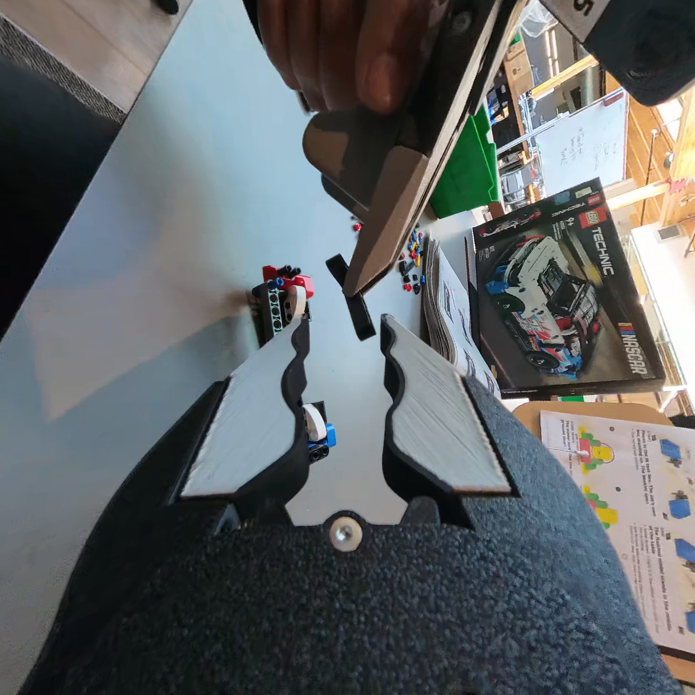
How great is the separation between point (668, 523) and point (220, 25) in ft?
2.468

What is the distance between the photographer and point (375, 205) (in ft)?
0.395

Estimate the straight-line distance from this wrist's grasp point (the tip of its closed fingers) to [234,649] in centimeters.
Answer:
12.7

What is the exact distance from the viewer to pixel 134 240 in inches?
5.68

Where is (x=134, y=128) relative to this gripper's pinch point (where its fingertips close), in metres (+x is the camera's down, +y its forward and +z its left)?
(-0.101, 0.000, 0.111)

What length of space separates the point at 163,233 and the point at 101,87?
1.018 metres

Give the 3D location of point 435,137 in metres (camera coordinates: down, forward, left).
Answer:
(-0.076, 0.105, -0.032)

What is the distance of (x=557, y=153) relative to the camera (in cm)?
262.6

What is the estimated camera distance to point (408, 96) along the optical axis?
112mm

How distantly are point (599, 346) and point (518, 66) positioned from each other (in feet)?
10.358

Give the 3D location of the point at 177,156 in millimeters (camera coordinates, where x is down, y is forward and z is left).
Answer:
(-111, 169, 99)

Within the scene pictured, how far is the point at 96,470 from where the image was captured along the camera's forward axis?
0.119 metres

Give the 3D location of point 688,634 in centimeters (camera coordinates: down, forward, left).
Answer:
(36.7, 37.3, -43.5)

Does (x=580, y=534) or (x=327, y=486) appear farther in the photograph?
(x=327, y=486)

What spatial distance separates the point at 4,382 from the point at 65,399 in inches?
0.69

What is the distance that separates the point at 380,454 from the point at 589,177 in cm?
382.5

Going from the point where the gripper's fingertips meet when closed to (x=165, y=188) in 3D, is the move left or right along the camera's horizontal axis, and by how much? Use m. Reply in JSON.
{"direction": "left", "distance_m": 0.099}

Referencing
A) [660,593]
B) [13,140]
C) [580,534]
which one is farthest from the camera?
[660,593]

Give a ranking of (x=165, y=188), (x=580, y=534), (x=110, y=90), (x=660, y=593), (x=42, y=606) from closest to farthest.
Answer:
(x=580, y=534) → (x=42, y=606) → (x=165, y=188) → (x=660, y=593) → (x=110, y=90)

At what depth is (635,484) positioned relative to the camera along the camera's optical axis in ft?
1.404

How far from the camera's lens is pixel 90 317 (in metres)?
0.126

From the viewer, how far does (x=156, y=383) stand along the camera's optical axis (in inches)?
5.57

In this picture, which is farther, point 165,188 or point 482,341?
point 482,341

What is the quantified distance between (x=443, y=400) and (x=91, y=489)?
0.141 m

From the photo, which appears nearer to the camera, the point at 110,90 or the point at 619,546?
the point at 619,546

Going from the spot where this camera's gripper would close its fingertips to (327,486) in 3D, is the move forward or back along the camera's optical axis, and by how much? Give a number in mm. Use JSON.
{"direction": "forward", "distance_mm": 65}

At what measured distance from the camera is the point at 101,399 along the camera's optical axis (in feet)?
0.408
